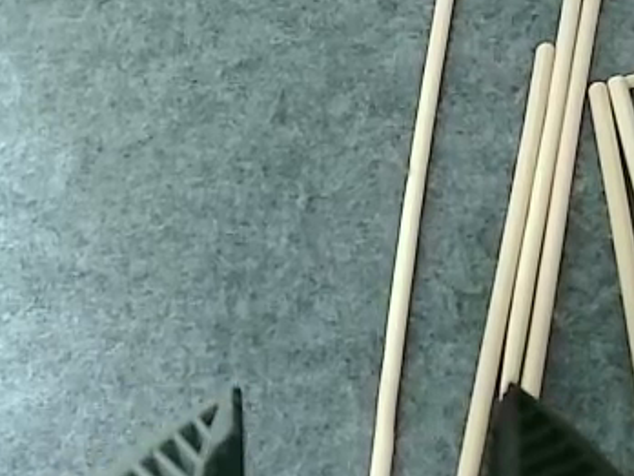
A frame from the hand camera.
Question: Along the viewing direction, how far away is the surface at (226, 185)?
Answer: About 272 mm.

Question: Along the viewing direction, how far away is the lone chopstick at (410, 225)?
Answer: About 255 mm.

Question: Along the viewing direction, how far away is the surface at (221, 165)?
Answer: About 275 mm.

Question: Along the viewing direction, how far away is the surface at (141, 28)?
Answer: About 297 mm.

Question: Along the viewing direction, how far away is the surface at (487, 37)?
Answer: About 275 mm.

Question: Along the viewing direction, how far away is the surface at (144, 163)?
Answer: About 280 mm.

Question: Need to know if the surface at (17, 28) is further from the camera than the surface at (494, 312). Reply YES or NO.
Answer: YES

